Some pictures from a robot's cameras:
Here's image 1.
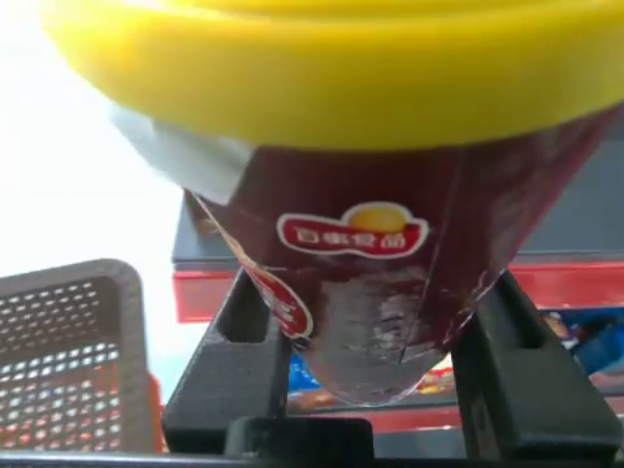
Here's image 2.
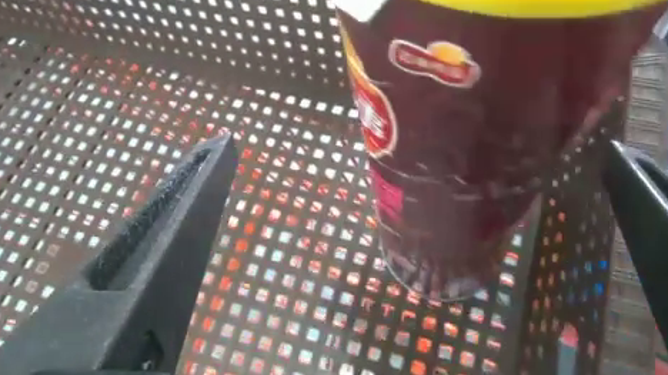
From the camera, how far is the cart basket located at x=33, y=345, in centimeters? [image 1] The cart basket located at x=33, y=345 is at a depth of 38.2 cm.
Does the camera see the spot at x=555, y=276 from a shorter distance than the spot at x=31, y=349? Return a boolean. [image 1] True
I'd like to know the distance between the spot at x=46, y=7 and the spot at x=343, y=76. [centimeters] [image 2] Measured in 3D, the distance from the spot at x=46, y=7 to the spot at x=343, y=76 is 24.0 cm.
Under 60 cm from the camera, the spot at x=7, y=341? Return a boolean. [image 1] True
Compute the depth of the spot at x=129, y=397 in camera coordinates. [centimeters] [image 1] The estimated depth of the spot at x=129, y=397 from the camera is 30.1 cm.
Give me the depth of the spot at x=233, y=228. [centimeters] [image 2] The spot at x=233, y=228 is at a depth of 29.2 cm.
